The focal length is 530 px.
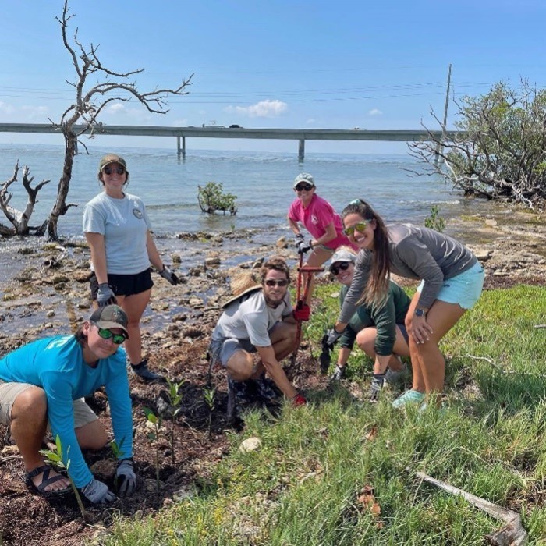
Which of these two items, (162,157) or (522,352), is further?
(162,157)

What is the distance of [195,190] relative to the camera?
3002 cm

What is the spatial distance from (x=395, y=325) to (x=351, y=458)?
172 centimetres

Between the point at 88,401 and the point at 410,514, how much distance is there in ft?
10.1

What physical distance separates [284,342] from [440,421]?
1733mm

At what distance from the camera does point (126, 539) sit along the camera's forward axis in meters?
2.48

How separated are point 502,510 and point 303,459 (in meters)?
1.12

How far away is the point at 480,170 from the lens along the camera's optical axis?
2456cm

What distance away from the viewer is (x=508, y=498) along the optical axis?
111 inches

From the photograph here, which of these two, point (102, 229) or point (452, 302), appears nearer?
point (452, 302)

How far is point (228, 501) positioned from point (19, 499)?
140 cm

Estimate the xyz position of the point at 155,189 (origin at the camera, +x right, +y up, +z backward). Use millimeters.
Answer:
(-6883, 4916, -30906)

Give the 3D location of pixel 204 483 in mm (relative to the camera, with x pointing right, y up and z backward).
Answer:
(-418, -1287, -3229)

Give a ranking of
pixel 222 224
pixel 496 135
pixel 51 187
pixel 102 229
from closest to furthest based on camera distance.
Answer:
1. pixel 102 229
2. pixel 222 224
3. pixel 496 135
4. pixel 51 187

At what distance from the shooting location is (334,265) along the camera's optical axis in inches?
182

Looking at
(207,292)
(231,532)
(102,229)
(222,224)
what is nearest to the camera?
(231,532)

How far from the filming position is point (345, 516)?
2604mm

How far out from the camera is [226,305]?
4.57 m

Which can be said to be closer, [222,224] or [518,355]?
[518,355]

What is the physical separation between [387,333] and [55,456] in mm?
2692

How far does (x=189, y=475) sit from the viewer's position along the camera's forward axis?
3508mm

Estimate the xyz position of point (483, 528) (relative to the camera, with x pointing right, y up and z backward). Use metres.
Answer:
(1.01, -1.22, -2.52)

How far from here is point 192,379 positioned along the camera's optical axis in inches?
203
